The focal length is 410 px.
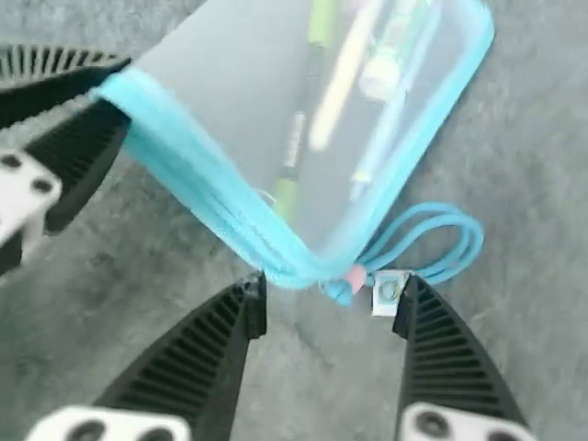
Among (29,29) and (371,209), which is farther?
(29,29)

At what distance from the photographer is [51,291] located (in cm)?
23.8

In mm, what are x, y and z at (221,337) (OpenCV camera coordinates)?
(-20, 29, 102)

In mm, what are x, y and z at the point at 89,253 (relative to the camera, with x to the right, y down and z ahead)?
(-124, 19, 241)

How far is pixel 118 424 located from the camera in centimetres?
7.0

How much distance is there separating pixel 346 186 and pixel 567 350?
0.629 feet

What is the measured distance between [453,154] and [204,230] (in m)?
0.17

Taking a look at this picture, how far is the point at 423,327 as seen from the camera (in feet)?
0.34

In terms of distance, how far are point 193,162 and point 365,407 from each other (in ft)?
0.62

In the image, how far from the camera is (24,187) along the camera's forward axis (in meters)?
0.12

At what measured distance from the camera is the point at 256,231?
172 mm

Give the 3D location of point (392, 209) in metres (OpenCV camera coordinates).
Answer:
(0.057, -0.008, 0.264)

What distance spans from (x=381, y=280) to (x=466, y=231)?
64 mm

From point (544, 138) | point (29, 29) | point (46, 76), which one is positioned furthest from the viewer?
point (544, 138)

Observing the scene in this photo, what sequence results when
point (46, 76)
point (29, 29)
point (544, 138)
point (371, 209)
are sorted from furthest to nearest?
point (544, 138), point (29, 29), point (371, 209), point (46, 76)

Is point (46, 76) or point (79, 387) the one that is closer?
point (46, 76)

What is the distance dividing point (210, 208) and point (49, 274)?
129 millimetres

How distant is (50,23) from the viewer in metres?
0.24

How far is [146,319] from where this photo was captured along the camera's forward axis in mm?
244

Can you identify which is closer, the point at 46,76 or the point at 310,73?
the point at 46,76

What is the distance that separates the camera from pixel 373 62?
0.24 m

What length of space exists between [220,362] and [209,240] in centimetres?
15.8

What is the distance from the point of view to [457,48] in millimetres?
261
